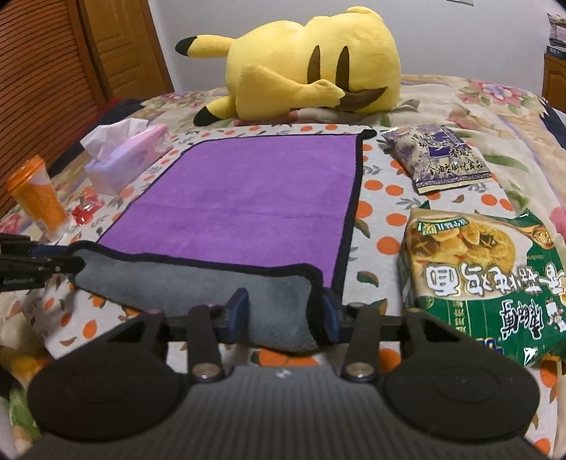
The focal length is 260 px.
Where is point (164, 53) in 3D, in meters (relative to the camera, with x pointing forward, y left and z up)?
(1.442, 0.883, 1.316)

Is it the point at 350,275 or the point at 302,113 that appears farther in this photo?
the point at 302,113

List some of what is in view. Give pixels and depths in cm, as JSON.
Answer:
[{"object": "purple snack bag", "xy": [439, 159], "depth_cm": 24.8}, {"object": "green noodle pack", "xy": [485, 280], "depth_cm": 12.2}, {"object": "towel", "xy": [248, 198], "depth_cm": 27.7}]

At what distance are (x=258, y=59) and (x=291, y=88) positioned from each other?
4.38 inches

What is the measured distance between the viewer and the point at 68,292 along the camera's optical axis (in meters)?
0.219

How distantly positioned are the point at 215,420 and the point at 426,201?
0.809ft

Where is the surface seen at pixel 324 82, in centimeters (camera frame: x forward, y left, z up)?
(39.3, -6.8, 25.8)

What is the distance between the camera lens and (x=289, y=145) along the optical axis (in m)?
0.357

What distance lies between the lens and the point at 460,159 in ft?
0.808

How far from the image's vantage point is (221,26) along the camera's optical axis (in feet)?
4.073

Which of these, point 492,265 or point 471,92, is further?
point 471,92

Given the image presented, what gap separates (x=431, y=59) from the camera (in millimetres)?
1034

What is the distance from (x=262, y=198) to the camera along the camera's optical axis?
0.901ft

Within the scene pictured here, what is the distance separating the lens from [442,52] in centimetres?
97.4

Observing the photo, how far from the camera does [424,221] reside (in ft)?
0.531

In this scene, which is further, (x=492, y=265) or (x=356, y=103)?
(x=356, y=103)

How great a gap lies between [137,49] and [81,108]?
1011 millimetres

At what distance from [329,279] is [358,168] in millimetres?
156
